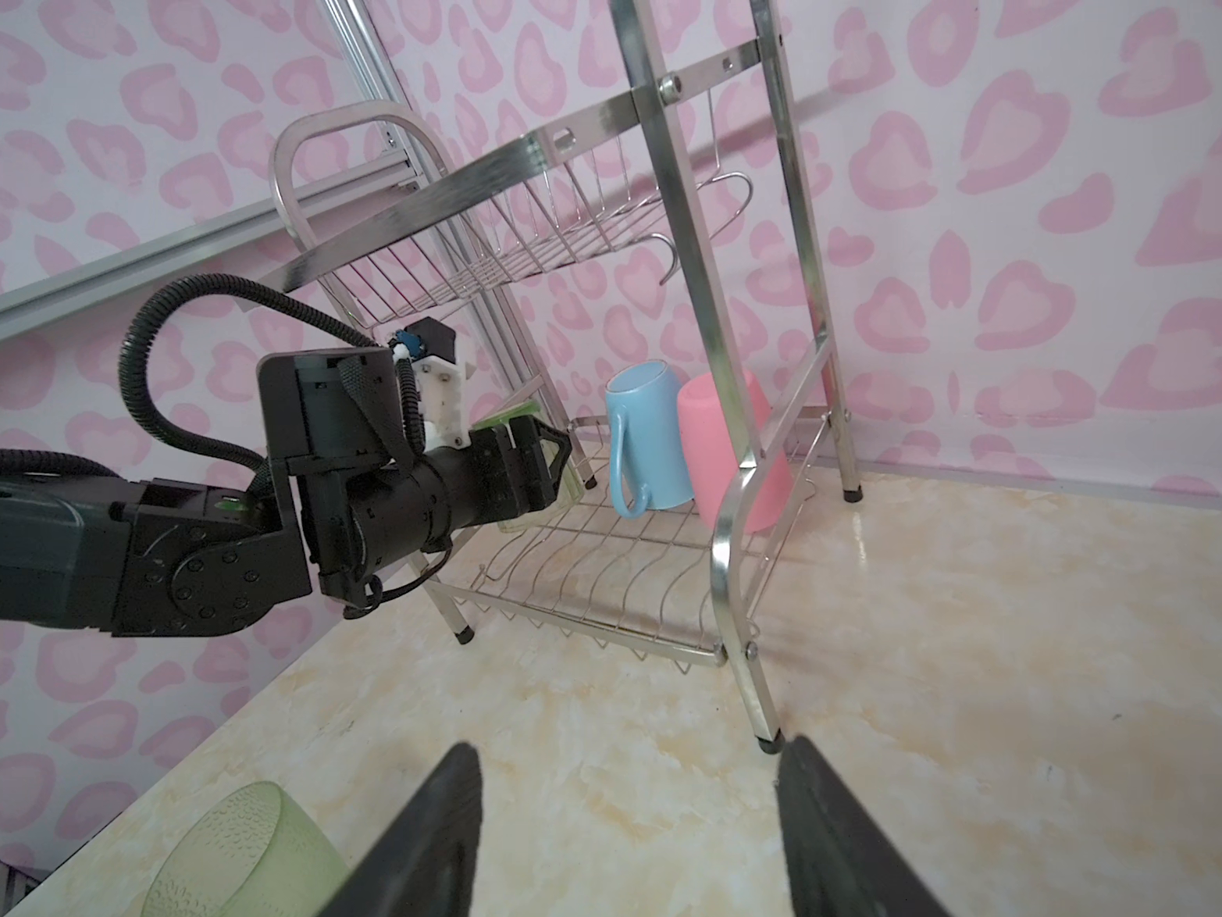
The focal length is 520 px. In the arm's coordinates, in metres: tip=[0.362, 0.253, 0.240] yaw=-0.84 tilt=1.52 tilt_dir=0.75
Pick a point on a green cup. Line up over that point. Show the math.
Green cup: pixel (240, 847)
Where the gripper would land: below the image
Error right in the image ≈ -0.316 m
Error up in the image ≈ 0.121 m
Image right, in the arm's axes = (cos(yaw), sin(yaw)) = (cos(-0.84), sin(-0.84)) = (0.667, -0.745)
Image up, in the arm's axes = (-sin(yaw), cos(yaw)) = (0.745, 0.667)
Move = error right * image right + error up * image up = -0.316 * (0.667, -0.745) + 0.121 * (0.745, 0.667) = (-0.121, 0.316) m
New position = tip + move = (0.362, 0.253) + (-0.121, 0.316) = (0.241, 0.569) m
Length of the move = sqrt((-0.121)^2 + 0.316^2) = 0.338 m
Lined up already (within 0.02 m)? 0.338 >= 0.02, so no
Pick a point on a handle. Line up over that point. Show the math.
Handle: pixel (620, 418)
Where the gripper would land: below the image
Error right in the image ≈ -0.030 m
Error up in the image ≈ 0.343 m
Image right, in the arm's axes = (cos(yaw), sin(yaw)) = (cos(-0.84), sin(-0.84)) = (0.667, -0.745)
Image up, in the arm's axes = (-sin(yaw), cos(yaw)) = (0.745, 0.667)
Move = error right * image right + error up * image up = -0.030 * (0.667, -0.745) + 0.343 * (0.745, 0.667) = (0.236, 0.251) m
New position = tip + move = (0.362, 0.253) + (0.236, 0.251) = (0.598, 0.504) m
Length of the move = sqrt(0.236^2 + 0.251^2) = 0.345 m
Lined up already (within 0.02 m)? 0.345 >= 0.02, so no
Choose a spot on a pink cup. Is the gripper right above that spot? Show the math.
Pink cup: pixel (703, 424)
Where the gripper would land: below the image
Error right in the image ≈ 0.032 m
Error up in the image ≈ 0.286 m
Image right, in the arm's axes = (cos(yaw), sin(yaw)) = (cos(-0.84), sin(-0.84)) = (0.667, -0.745)
Image up, in the arm's axes = (-sin(yaw), cos(yaw)) = (0.745, 0.667)
Move = error right * image right + error up * image up = 0.032 * (0.667, -0.745) + 0.286 * (0.745, 0.667) = (0.234, 0.167) m
New position = tip + move = (0.362, 0.253) + (0.234, 0.167) = (0.596, 0.420) m
Length of the move = sqrt(0.234^2 + 0.167^2) = 0.287 m
Lined up (within 0.02 m)? 0.287 >= 0.02, so no
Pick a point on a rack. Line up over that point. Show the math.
Rack: pixel (656, 583)
Where the gripper would land: below the image
Error right in the image ≈ -0.049 m
Error up in the image ≈ 0.309 m
Image right, in the arm's axes = (cos(yaw), sin(yaw)) = (cos(-0.84), sin(-0.84)) = (0.667, -0.745)
Image up, in the arm's axes = (-sin(yaw), cos(yaw)) = (0.745, 0.667)
Move = error right * image right + error up * image up = -0.049 * (0.667, -0.745) + 0.309 * (0.745, 0.667) = (0.198, 0.243) m
New position = tip + move = (0.362, 0.253) + (0.198, 0.243) = (0.560, 0.496) m
Length of the move = sqrt(0.198^2 + 0.243^2) = 0.313 m
Lined up already (within 0.02 m)? 0.313 >= 0.02, so no
